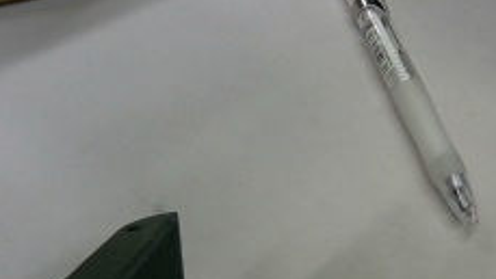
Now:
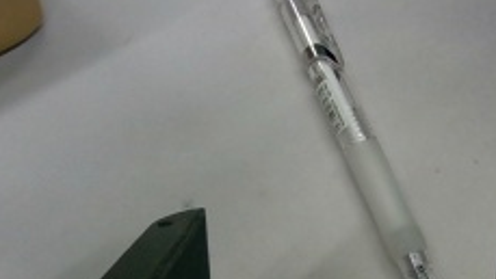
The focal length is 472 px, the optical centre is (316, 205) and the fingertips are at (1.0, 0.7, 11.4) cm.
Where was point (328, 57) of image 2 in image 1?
[376, 6]
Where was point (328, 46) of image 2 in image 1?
out of view
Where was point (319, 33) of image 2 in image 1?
out of view
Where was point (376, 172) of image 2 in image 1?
[419, 105]
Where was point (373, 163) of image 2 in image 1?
[416, 97]
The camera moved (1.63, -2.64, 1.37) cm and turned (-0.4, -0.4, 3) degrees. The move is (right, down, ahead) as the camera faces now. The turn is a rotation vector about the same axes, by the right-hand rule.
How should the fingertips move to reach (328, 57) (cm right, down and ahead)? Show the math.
Match in image 1: (376, 6)
Lens distortion: small
Corrected for the turn = (376, 6) rotated by (0.4, 0.4, -3) degrees = (369, -1)
Shift in y = -1 - 57 = -58 px
Pixels from centre = -1 - 205 = -206 px
Depth = (focal length * move down - pixels from centre * move ahead) / shift = (472 * (-2.64) - (-206) * 1.37) / (-58) = (-1246.08 - (-282.22)) / (-58) = -963.86 / (-58) = 16.6 cm
Right of the camera = (x - centre x) * depth / focal length = (328 - 316) * 16.6 / 472 = 0.4 cm
Down from the camera = (y - centre y) * depth / focal length = (57 - 205) * 16.6 / 472 = -5.2 cm
Offset = (right, down, depth) - fingertips = (0.4, -5.2, 16.6) - (1.0, 0.7, 11.4) = (-0.6, -5.9, 5.2) cm
Between the fingers? no
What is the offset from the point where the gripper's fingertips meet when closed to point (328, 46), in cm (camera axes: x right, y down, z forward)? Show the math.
Match in image 1: out of view, so can't triangulate
Depth by eye ≈ 16.6 cm
Right of the camera = (x - centre x) * depth / focal length = (328 - 316) * 16.6 / 472 = 0.4 cm
Down from the camera = (y - centre y) * depth / focal length = (46 - 205) * 16.6 / 472 = -5.6 cm
Offset = (right, down, depth) - fingertips = (0.4, -5.6, 16.6) - (1.0, 0.7, 11.4) = (-0.6, -6.3, 5.2) cm
Between the fingers? no
